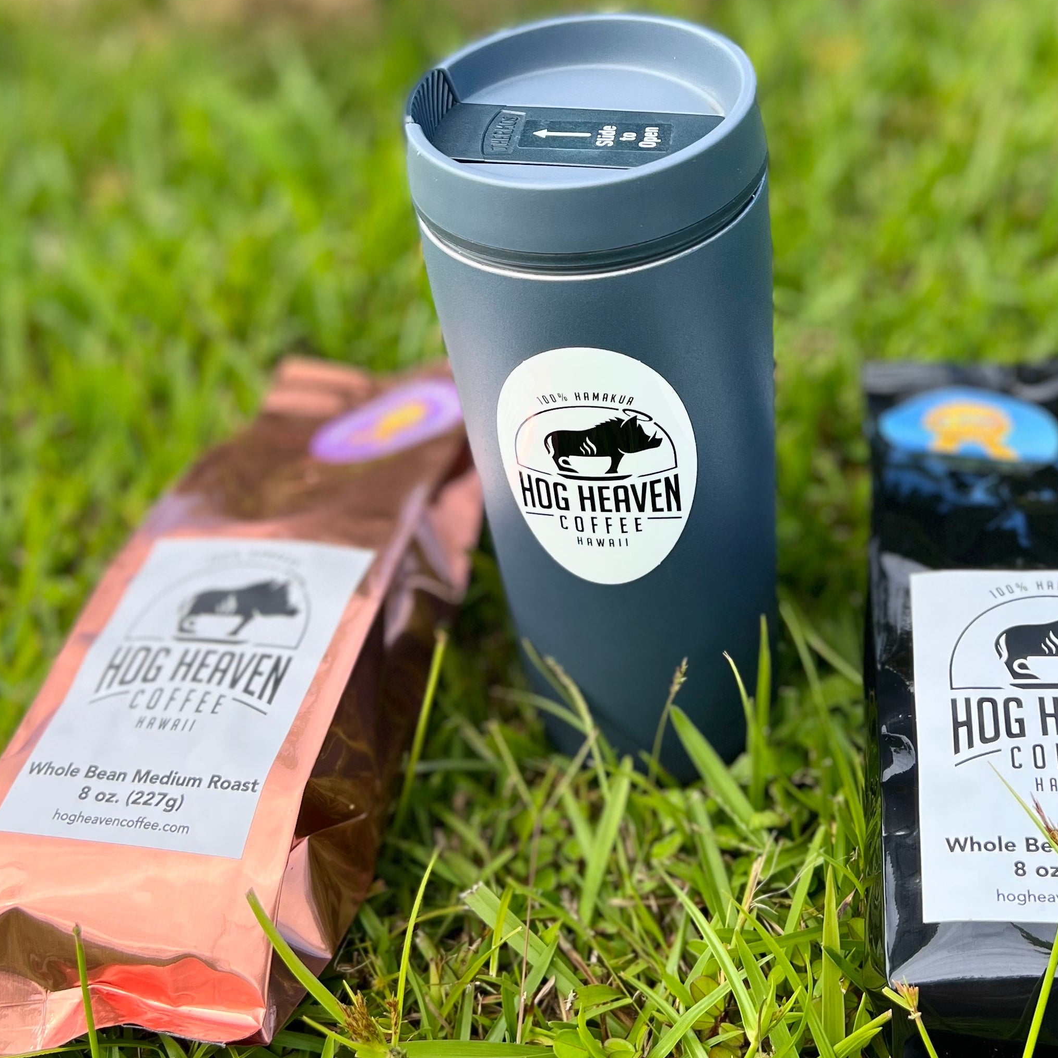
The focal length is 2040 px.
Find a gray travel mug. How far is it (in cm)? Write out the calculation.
Location: (614, 349)
Edges: (570, 21), (677, 772)
Span in pixels = √((677 − 570)² + (772 − 21)²) = 759 px
Actual span ≈ 17.6 cm
Depth = focal length × actual span ÷ span in pixels = 2040 × 17.6 ÷ 759 = 47.3 cm
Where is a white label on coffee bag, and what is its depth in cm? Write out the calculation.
Location: (187, 694)
Edges: (64, 837), (317, 543)
Span in pixels = √((317 − 64)² + (837 − 543)²) = 388 px
Actual span ≈ 9.7 cm
Depth = focal length × actual span ÷ span in pixels = 2040 × 9.7 ÷ 388 = 51.0 cm
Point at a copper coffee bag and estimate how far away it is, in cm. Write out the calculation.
Location: (216, 732)
Edges: (20, 1054), (437, 372)
Span in pixels = √((437 − 20)² + (1054 − 372)²) = 799 px
Actual span ≈ 19.7 cm
Depth = focal length × actual span ÷ span in pixels = 2040 × 19.7 ÷ 799 = 50.3 cm
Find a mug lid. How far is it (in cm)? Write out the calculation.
Location: (586, 143)
Edges: (409, 164), (759, 121)
Span in pixels = √((759 − 409)² + (164 − 121)²) = 353 px
Actual span ≈ 7.9 cm
Depth = focal length × actual span ÷ span in pixels = 2040 × 7.9 ÷ 353 = 45.7 cm
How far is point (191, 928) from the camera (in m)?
0.467
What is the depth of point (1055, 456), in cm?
55.1
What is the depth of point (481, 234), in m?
0.446
